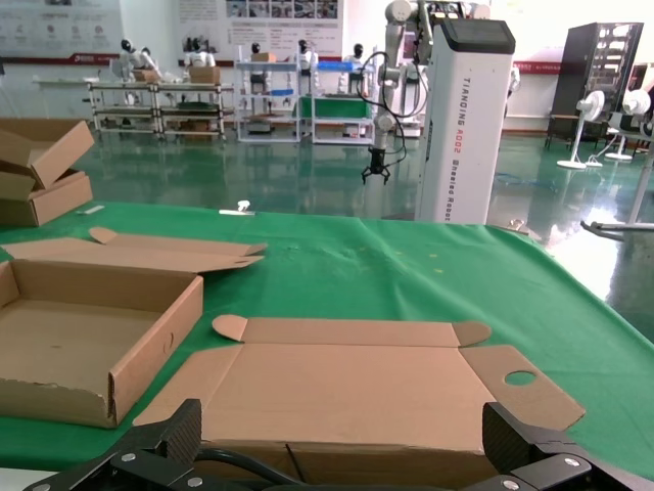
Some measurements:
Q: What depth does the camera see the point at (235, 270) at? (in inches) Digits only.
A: 22.7
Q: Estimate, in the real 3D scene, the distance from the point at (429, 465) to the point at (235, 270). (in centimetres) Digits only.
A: 39.4
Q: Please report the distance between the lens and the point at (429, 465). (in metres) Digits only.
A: 0.252
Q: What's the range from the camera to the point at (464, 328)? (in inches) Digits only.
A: 17.2
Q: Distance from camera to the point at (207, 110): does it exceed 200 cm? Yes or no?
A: Yes.
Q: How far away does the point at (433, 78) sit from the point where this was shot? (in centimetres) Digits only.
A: 150.8
